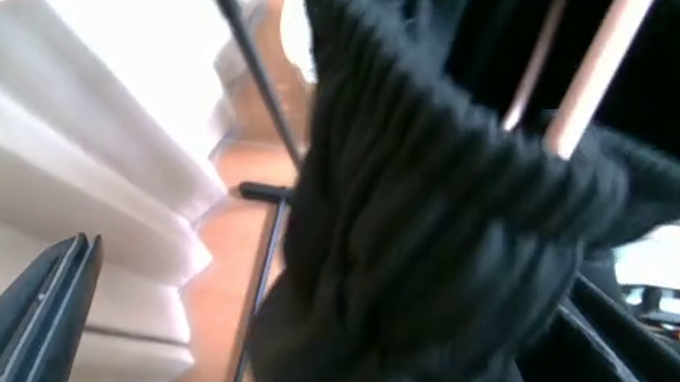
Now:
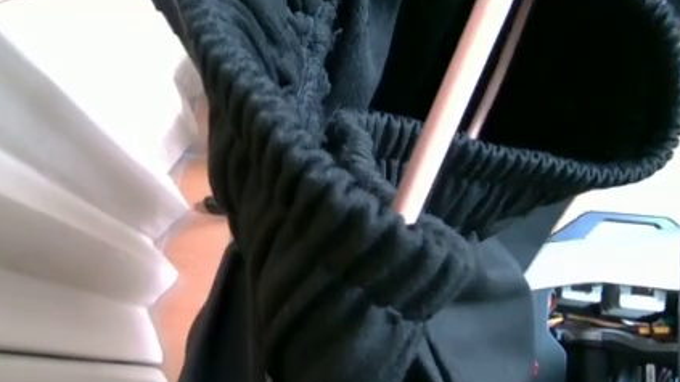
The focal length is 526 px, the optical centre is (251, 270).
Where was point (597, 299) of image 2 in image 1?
[636, 301]
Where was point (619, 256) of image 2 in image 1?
[666, 257]
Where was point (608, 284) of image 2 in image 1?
[650, 287]
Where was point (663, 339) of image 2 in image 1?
out of view
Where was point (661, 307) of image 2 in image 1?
out of view
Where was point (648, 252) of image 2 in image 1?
out of view
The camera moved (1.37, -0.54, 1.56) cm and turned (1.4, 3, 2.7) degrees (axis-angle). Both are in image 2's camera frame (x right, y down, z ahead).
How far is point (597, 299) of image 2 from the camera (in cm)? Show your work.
Match in image 1: (636, 301)
Lens distortion: small
Without the rotation = (636, 301) rotated by (-1.4, -3, -2.7) degrees = (597, 296)
Shift in y = 296 − 299 = -3 px, too small to triangulate
Depth by eye ≈ 85.3 cm
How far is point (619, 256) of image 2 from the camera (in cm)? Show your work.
Match in image 1: (666, 257)
Lens distortion: small
Without the rotation = (666, 257) rotated by (-1.4, -3, -2.7) degrees = (622, 252)
Shift in y = 252 − 256 = -4 px, too small to triangulate
Depth by eye ≈ 79.6 cm
